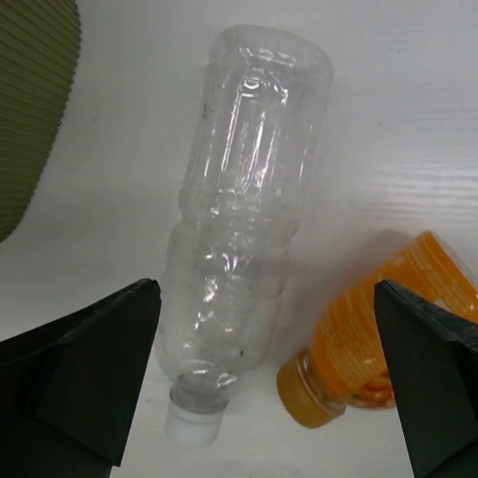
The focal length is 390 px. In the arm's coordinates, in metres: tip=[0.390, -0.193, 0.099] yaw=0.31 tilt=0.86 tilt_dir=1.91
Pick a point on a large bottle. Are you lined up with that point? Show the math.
Large bottle: pixel (268, 77)
Where the gripper would land if it went straight down: (273, 275)
Gap right in the image ≈ 0.000 m
Gap up in the image ≈ 0.092 m
Image right, in the arm's axes = (cos(yaw), sin(yaw)) = (cos(0.31), sin(0.31)) = (0.952, 0.305)
Image up, in the arm's axes = (-sin(yaw), cos(yaw)) = (-0.305, 0.952)
Move = gap right × image right + gap up × image up = 0.000 × (0.952, 0.305) + 0.092 × (-0.305, 0.952) = (-0.028, 0.088) m
New position = tip + move = (0.390, -0.193) + (-0.028, 0.088) = (0.362, -0.105) m
Length of the move = √((-0.028)² + 0.088²) = 0.092 m
Lined up (within 0.02 m)? 0.092 ≥ 0.02, so no
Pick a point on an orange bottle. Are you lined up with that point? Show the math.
Orange bottle: pixel (341, 371)
Where the gripper would land if it went straight down: (273, 275)
Gap right in the image ≈ 0.033 m
Gap up in the image ≈ -0.044 m
Image right, in the arm's axes = (cos(yaw), sin(yaw)) = (cos(0.31), sin(0.31)) = (0.952, 0.305)
Image up, in the arm's axes = (-sin(yaw), cos(yaw)) = (-0.305, 0.952)
Move = gap right × image right + gap up × image up = 0.033 × (0.952, 0.305) + (-0.044) × (-0.305, 0.952) = (0.045, -0.032) m
New position = tip + move = (0.390, -0.193) + (0.045, -0.032) = (0.435, -0.225) m
Length of the move = √(0.045² + (-0.032)²) = 0.055 m
Lined up (within 0.02 m)? 0.055 ≥ 0.02, so no
